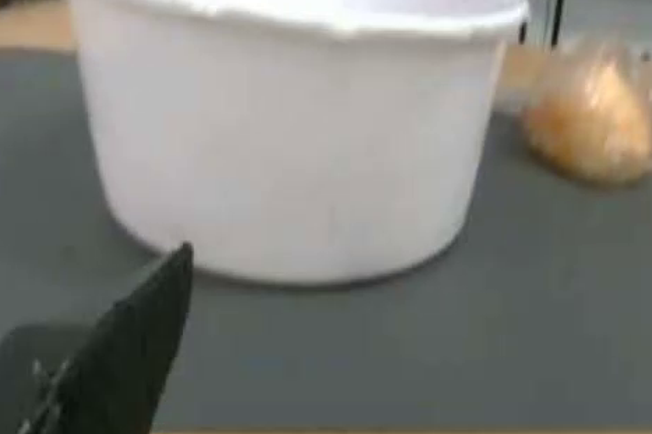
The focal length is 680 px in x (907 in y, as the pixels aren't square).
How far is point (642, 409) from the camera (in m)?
0.28
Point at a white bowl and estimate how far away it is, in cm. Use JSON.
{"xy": [289, 88], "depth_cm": 25.9}
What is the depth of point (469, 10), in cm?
38.8
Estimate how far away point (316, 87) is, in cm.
26.1
